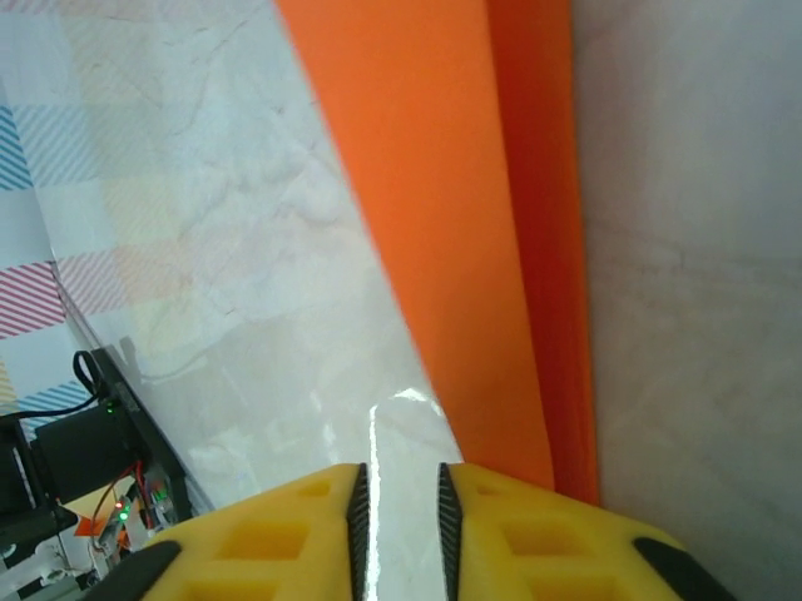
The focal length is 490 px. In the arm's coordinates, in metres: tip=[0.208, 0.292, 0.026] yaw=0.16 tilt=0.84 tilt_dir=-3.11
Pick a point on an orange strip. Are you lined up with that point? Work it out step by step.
Orange strip: pixel (399, 69)
Going straight down, the gripper lands at: (458, 451)
Offset right in the image ≈ -0.011 m
Offset up in the image ≈ 0.073 m
Image right, in the arm's axes = (cos(yaw), sin(yaw)) = (cos(0.16), sin(0.16)) = (0.987, 0.159)
Image up, in the arm's axes = (-sin(yaw), cos(yaw)) = (-0.159, 0.987)
Move = offset right × image right + offset up × image up = -0.011 × (0.987, 0.159) + 0.073 × (-0.159, 0.987) = (-0.022, 0.070) m
Goal = tip + move = (0.208, 0.292) + (-0.022, 0.070) = (0.186, 0.362) m
Length of the move = √((-0.022)² + 0.070²) = 0.073 m
Lined up (within 0.02 m)? 0.073 ≥ 0.02, so no
